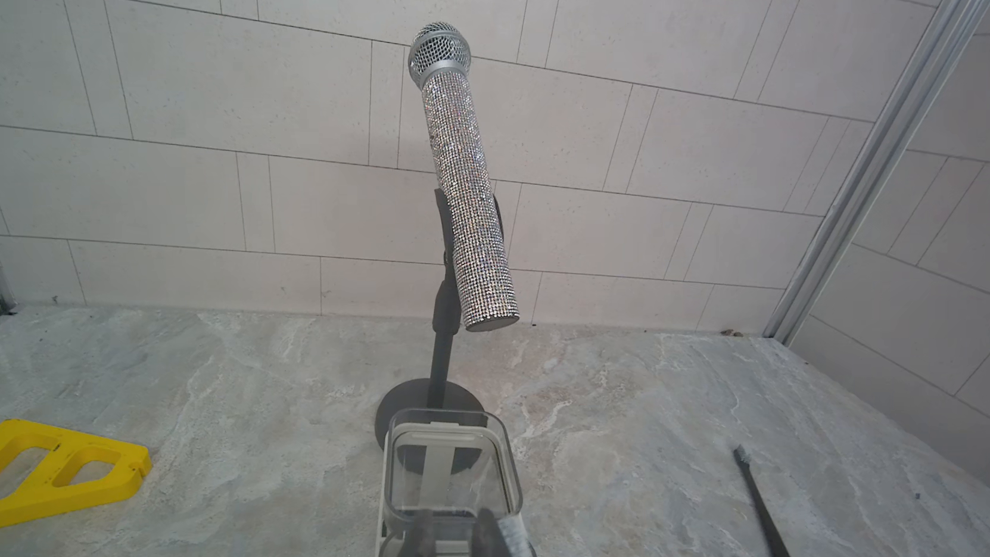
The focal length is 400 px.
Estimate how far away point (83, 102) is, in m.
0.431
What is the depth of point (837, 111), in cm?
55.1
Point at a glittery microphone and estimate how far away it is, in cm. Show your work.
Location: (441, 54)
Edge pixels: (432, 23), (489, 329)
Span in the image = √((489 - 432)² + (329 - 23)²) = 311 px
Physical span ≈ 21.8 cm
Depth = focal length · physical span / span in the image = 400 · 21.8 / 311 = 28.0 cm
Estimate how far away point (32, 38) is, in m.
0.402
